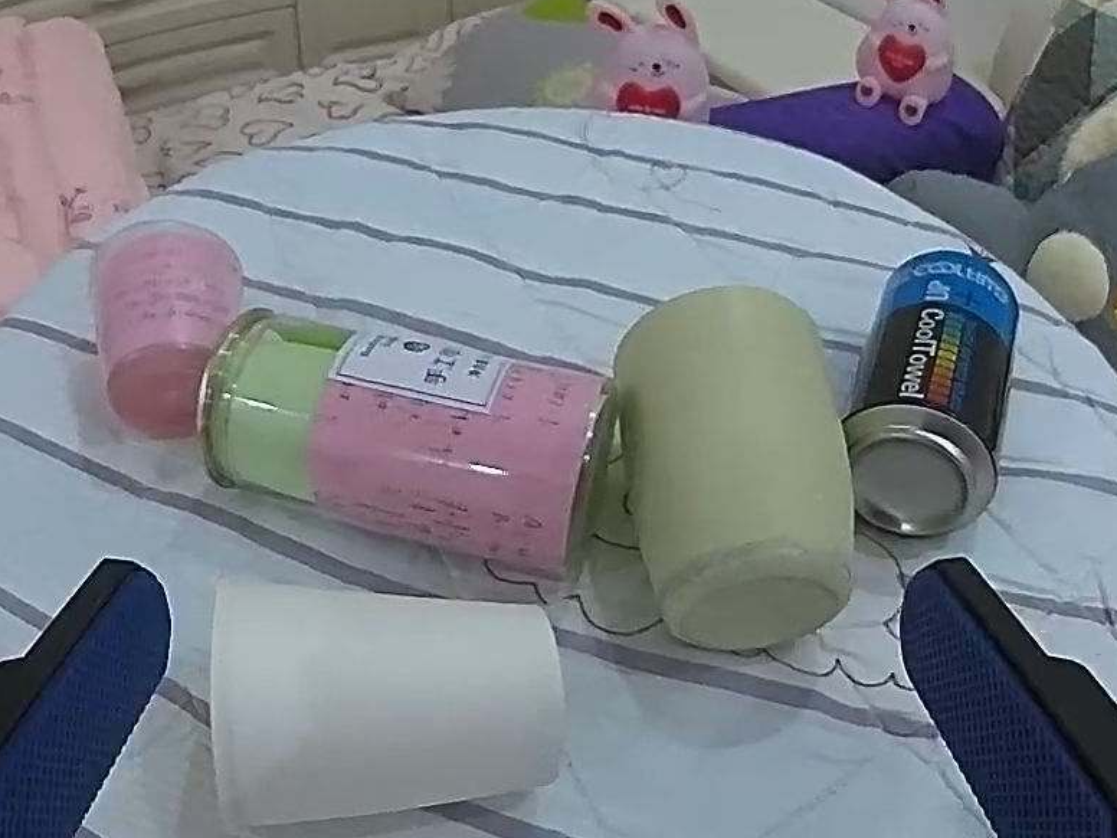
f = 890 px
If a crop box centered on the white cup near <351, 706> were slid until it was centered on the pink cup near <169, 290>, would it slide left or right?
(a) right (b) left
Answer: b
If I'm facing the camera, should I look to my left or right of the pink cup near <169, 290> to find the white cup near <351, 706>?
(a) left (b) right
Answer: a
Suppose the lens faces south horizontally: is the green cup near <729, 406> more to the west or east of the image centre?
(a) east (b) west
Answer: b
